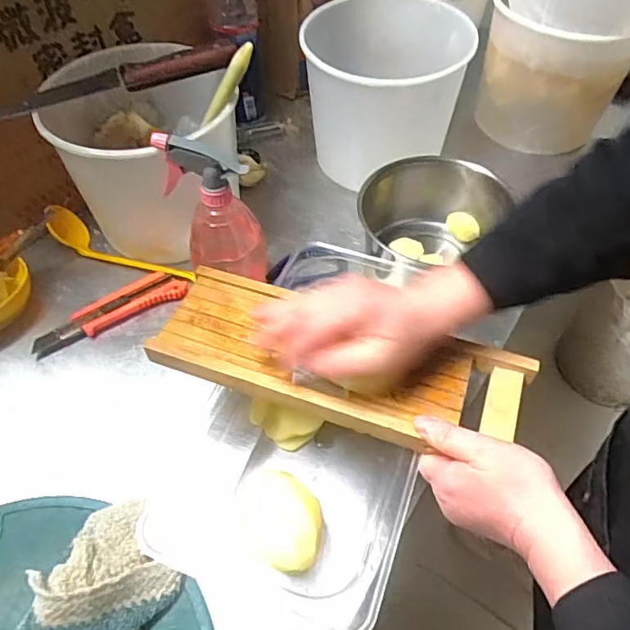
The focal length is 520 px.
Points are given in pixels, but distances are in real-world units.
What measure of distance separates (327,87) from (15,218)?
412 mm

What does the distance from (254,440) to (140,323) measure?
0.652ft

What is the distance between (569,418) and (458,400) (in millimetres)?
1127

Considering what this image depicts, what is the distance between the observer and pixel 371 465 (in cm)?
49.1

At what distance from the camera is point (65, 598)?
0.367 metres

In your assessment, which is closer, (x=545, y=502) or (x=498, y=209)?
(x=545, y=502)

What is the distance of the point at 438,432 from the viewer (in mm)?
366

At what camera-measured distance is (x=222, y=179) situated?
1.682 ft

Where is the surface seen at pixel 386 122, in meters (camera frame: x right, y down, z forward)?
(0.092, -0.248, 0.668)

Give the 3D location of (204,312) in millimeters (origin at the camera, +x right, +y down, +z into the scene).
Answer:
(-97, -2, 452)

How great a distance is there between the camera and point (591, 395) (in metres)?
1.358

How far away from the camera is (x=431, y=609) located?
3.567 ft

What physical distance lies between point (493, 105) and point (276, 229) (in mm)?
369

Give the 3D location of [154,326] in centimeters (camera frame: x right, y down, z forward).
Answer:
(-18.3, 1.4, 59.2)

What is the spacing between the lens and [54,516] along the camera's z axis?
45.6cm

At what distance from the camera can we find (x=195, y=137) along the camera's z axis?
0.508m

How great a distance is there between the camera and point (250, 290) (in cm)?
46.3

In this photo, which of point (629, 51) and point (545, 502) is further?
point (629, 51)

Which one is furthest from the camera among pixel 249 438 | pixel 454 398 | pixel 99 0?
pixel 99 0

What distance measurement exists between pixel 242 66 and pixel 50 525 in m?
0.459

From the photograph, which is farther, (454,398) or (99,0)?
(99,0)

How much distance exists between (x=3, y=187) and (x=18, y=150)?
0.048m

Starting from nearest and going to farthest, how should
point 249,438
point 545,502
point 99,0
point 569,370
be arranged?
1. point 545,502
2. point 249,438
3. point 99,0
4. point 569,370
